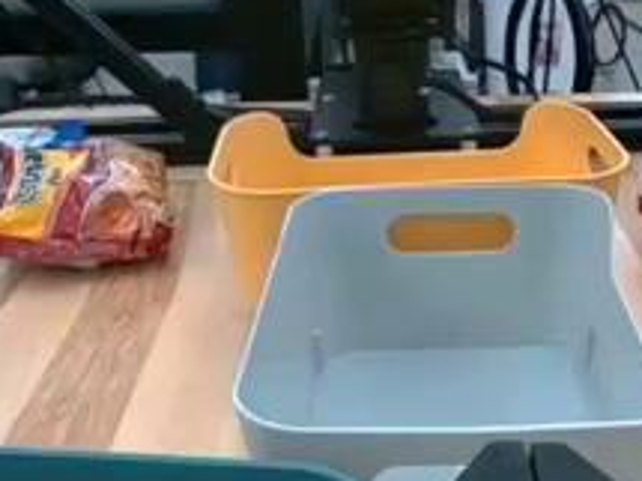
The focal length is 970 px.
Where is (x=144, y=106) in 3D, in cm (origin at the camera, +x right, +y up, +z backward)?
(-14.4, 11.0, -83.8)

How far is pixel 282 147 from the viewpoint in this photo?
1.937 ft

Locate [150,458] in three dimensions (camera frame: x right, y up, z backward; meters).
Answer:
(-0.044, -0.058, -0.258)

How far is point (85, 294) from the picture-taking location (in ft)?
1.811

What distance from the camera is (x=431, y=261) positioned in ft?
1.491

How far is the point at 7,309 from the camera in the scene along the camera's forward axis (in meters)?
0.541

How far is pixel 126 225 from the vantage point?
0.582m

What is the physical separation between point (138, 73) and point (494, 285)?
40.6 centimetres

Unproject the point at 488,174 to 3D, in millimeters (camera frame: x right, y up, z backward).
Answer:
(106, 40, -598)

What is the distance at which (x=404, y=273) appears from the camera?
18.01 inches

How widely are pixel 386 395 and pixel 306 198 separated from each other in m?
0.096

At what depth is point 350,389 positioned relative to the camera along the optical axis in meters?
0.442

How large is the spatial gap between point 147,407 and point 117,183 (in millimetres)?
205

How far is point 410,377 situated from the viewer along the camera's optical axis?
0.450 m

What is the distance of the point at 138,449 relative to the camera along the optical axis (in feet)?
1.331

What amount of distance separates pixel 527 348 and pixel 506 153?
0.559 ft

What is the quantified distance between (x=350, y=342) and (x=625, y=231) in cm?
22.2
